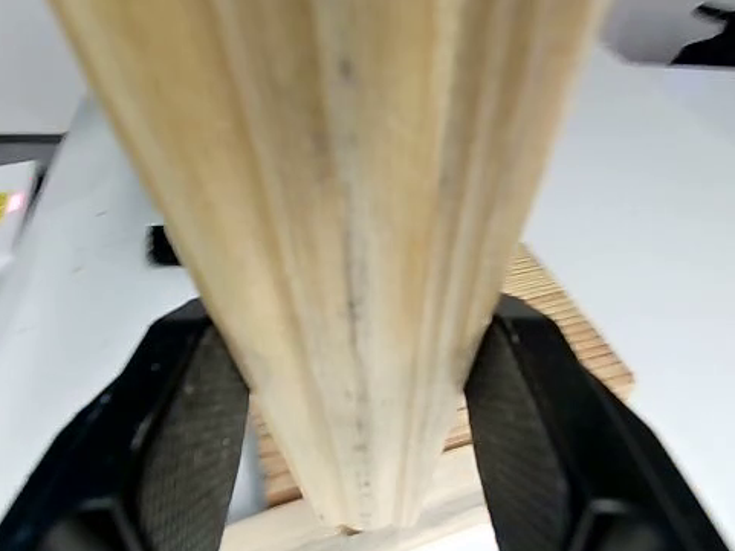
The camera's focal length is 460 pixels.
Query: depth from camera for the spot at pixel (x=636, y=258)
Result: Estimated at 399 mm.
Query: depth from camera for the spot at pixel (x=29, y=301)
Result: Estimated at 311 mm.
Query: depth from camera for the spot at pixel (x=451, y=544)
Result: Estimated at 233 mm.
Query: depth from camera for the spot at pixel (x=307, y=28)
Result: Estimated at 41 mm.
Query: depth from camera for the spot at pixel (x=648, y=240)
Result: Estimated at 418 mm.
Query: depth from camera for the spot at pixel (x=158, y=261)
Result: Estimated at 339 mm.
